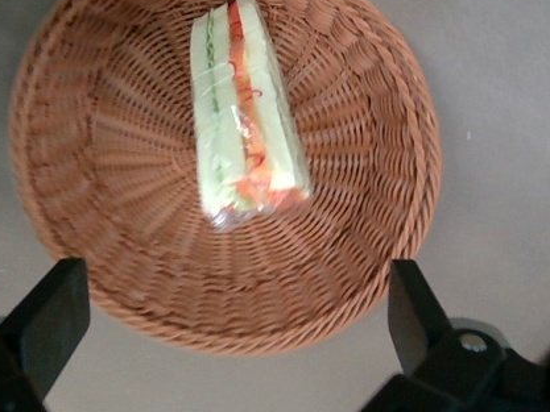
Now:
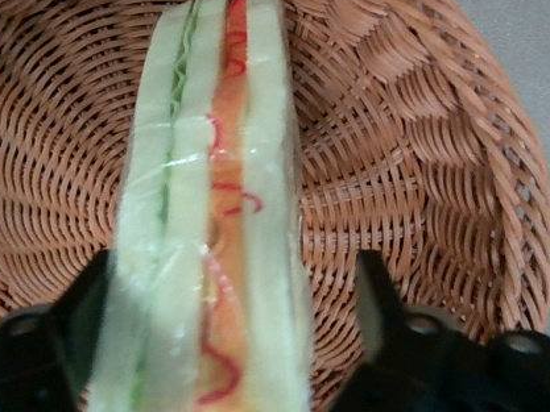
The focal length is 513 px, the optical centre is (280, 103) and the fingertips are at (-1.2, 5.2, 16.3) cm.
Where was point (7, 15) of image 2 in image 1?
[104, 47]
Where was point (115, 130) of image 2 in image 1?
[178, 100]
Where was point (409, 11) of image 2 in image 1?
out of view
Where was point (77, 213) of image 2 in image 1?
[163, 161]
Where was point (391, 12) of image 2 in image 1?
out of view
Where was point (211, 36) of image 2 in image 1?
[222, 26]
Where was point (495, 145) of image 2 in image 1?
[380, 45]
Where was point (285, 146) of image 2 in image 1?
[268, 65]
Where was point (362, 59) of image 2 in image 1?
[310, 24]
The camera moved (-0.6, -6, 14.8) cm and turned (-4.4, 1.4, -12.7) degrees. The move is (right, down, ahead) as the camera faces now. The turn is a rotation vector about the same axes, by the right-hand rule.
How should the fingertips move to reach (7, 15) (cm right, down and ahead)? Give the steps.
Same point in image 1: (104, 47)
Lens distortion: small
Without the rotation = (104, 47) rotated by (4.4, -1.4, 12.7) degrees = (109, -33)
Shift in x = 109 - 7 = 102 px
Pixels from centre = 109 - 280 = -171 px
Depth = (focal length * move right - pixels from centre * move ahead) / shift = (513 * (-0.6) - (-171) * 14.8) / 102 = (-307.8 - (-2530.8)) / 102 = 2223 / 102 = 21.8 cm
Right of the camera = (x - centre x) * depth / focal length = (7 - 280) * 21.8 / 513 = -11.6 cm
Down from the camera = (y - centre y) * depth / focal length = (15 - 103) * 21.8 / 513 = -3.7 cm
From the fingertips = (right, down, depth) - fingertips = (-11.6, -3.7, 21.8) - (-1.2, 5.2, 16.3) = (-10.4, -8.9, 5.5) cm
If I closed now, would that point be between the fingertips? no
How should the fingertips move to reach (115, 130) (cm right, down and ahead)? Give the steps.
Same point in image 1: (178, 100)
Lens distortion: small
Without the rotation = (178, 100) rotated by (4.4, -1.4, 12.7) degrees = (172, 37)
Shift in y = 37 - 130 = -93 px
Pixels from centre = 37 - 103 = -66 px
Depth = (focal length * move down - pixels from centre * move ahead) / shift = (513 * (-6) - (-66) * 14.8) / (-93) = (-3078 - (-976.8)) / (-93) = -2101.2 / (-93) = 22.6 cm
Right of the camera = (x - centre x) * depth / focal length = (115 - 280) * 22.6 / 513 = -7.3 cm
Down from the camera = (y - centre y) * depth / focal length = (130 - 103) * 22.6 / 513 = 1.2 cm
From the fingertips = (right, down, depth) - fingertips = (-7.3, 1.2, 22.6) - (-1.2, 5.2, 16.3) = (-6.1, -4.0, 6.3) cm
If I closed now, would that point be between the fingertips? no
